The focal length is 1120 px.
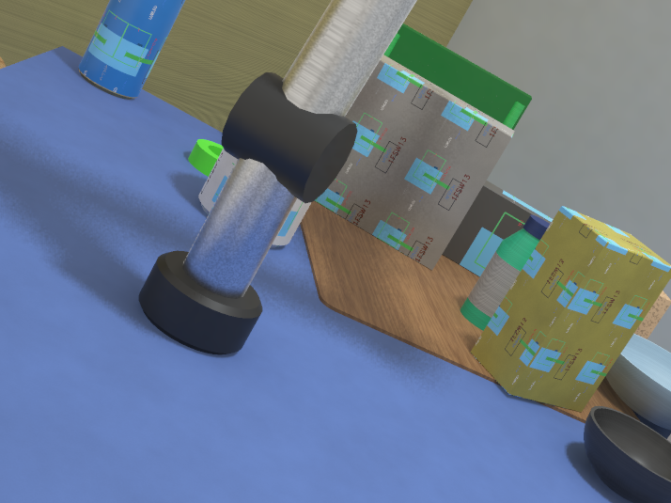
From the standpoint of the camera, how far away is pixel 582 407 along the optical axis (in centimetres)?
96.5

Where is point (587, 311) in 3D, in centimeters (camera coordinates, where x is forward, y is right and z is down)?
(90.4, 20.5, 4.9)

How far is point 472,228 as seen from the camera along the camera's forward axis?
1.20 m

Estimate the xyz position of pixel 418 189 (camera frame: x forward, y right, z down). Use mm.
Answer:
(1120, 83, -62)

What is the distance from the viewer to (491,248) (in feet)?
3.94

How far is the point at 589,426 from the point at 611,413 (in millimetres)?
54

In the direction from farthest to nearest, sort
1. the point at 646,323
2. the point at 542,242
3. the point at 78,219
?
the point at 646,323 → the point at 542,242 → the point at 78,219

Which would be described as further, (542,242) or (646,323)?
(646,323)

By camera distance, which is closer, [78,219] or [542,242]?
[78,219]

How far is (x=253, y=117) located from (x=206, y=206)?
0.28 meters

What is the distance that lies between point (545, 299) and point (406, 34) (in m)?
2.12

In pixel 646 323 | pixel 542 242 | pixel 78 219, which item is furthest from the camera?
pixel 646 323

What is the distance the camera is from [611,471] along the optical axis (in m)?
0.83

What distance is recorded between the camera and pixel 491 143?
1.10m

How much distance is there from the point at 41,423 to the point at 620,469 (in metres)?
0.46

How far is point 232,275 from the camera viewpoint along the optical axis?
0.69 meters

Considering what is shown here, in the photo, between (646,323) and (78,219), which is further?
(646,323)

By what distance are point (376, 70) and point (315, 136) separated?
46.4cm

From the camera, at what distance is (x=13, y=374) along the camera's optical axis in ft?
1.85

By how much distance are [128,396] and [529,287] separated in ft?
1.39

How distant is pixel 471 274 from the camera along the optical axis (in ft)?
3.95

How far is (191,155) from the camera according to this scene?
3.461 ft

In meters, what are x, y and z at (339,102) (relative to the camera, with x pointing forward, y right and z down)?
(0.670, 0.003, -0.090)
